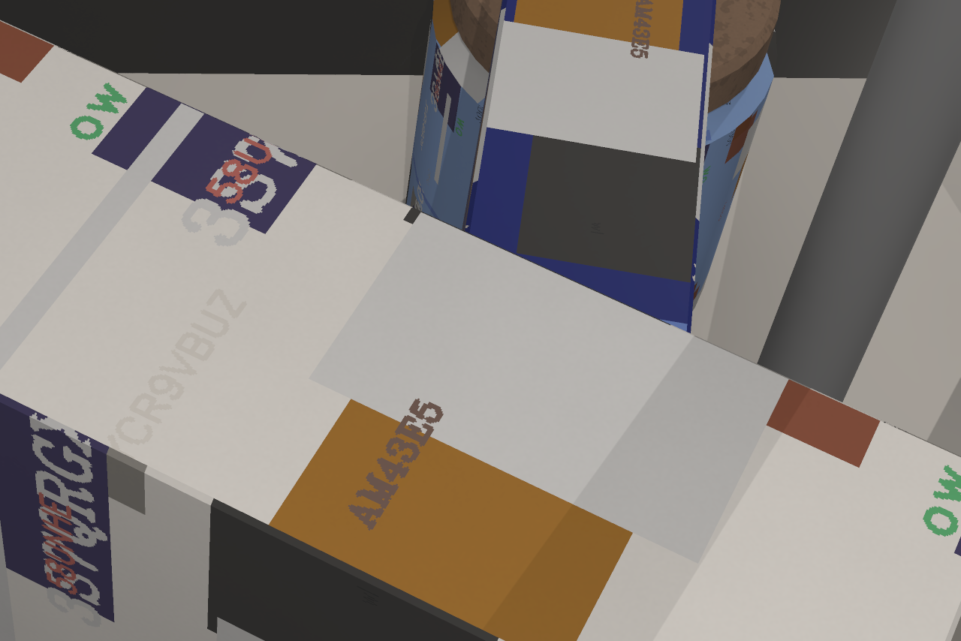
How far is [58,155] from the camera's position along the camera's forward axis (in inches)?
12.40

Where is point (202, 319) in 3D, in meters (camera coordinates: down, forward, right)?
(0.000, 0.300, -0.040)

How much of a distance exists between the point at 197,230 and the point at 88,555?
5.1 centimetres

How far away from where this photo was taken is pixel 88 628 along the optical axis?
331 millimetres

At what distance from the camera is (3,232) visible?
1.002ft

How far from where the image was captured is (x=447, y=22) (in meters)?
0.492

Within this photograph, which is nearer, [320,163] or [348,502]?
[348,502]

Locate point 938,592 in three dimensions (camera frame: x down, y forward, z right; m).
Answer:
(0.037, 0.288, 0.062)

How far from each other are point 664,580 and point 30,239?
10.3 cm

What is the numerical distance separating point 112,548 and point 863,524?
107 millimetres

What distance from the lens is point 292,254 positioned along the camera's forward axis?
0.309 metres

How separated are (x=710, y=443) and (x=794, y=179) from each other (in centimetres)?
31.2

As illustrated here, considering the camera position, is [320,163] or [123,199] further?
[320,163]

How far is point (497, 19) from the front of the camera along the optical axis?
47.1 cm

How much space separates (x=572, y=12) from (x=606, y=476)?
0.117 m

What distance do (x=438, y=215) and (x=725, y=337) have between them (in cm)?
9.1

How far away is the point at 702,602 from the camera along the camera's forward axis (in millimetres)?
283

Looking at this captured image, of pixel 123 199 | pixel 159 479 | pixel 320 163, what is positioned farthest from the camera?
pixel 320 163

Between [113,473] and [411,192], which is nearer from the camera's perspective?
[113,473]

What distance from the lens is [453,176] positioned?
508mm

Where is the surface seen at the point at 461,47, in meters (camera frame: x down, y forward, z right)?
(-0.063, 0.487, -0.004)

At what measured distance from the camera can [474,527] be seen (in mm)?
285

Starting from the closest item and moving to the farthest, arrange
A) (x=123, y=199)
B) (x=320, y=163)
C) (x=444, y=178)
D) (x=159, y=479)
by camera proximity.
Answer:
(x=159, y=479)
(x=123, y=199)
(x=444, y=178)
(x=320, y=163)
